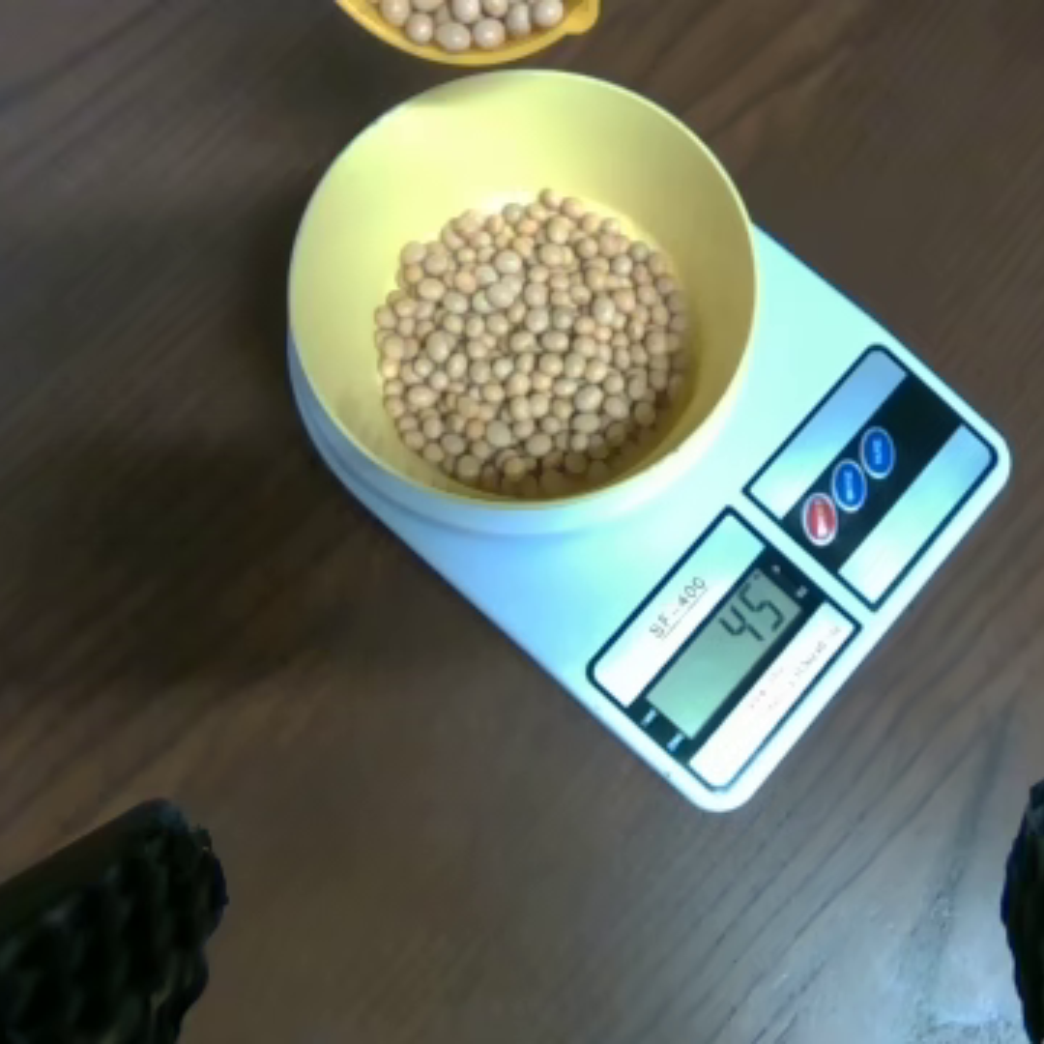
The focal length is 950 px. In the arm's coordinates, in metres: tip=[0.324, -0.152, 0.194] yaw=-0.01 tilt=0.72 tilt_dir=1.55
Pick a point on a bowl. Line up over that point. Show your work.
Bowl: pixel (503, 134)
Spot straight below the gripper: (602, 805)
Error right in the picture ≈ -0.031 m
Error up in the picture ≈ 0.186 m
Picture right, in the arm's axes = (cos(yaw), sin(yaw)) = (cos(-0.01), sin(-0.01)) = (1.000, -0.010)
Picture up, in the arm's axes = (-sin(yaw), cos(yaw)) = (0.010, 1.000)
Move = error right × picture right + error up × picture up = -0.031 × (1.000, -0.010) + 0.186 × (0.010, 1.000) = (-0.029, 0.186) m
Goal = tip + move = (0.324, -0.152) + (-0.029, 0.186) = (0.295, 0.034) m
Length of the move = √((-0.029)² + 0.186²) = 0.188 m
Lined up before moving (within 0.02 m)? 0.188 ≥ 0.02, so no
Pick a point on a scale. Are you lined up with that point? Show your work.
Scale: pixel (703, 610)
Spot straight below the gripper: (602, 805)
Error right in the picture ≈ 0.029 m
Error up in the picture ≈ 0.057 m
Picture right, in the arm's axes = (cos(yaw), sin(yaw)) = (cos(-0.01), sin(-0.01)) = (1.000, -0.010)
Picture up, in the arm's axes = (-sin(yaw), cos(yaw)) = (0.010, 1.000)
Move = error right × picture right + error up × picture up = 0.029 × (1.000, -0.010) + 0.057 × (0.010, 1.000) = (0.030, 0.057) m
Goal = tip + move = (0.324, -0.152) + (0.030, 0.057) = (0.354, -0.095) m
Length of the move = √(0.030² + 0.057²) = 0.064 m
Lined up (within 0.02 m)? 0.064 ≥ 0.02, so no
